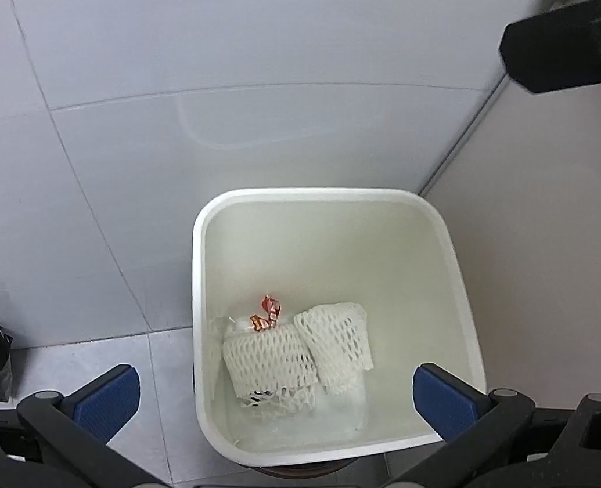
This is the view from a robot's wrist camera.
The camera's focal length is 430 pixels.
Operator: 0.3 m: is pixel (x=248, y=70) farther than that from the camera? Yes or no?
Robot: No.
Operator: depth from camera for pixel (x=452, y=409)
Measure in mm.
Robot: About 108 mm.
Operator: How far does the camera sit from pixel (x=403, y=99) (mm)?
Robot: About 319 mm.
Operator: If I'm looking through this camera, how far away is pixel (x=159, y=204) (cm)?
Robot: About 37.1 cm.
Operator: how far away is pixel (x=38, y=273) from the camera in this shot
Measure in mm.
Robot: About 430 mm.
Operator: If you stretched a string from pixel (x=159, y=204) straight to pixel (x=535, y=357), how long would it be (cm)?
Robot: About 36.0 cm.
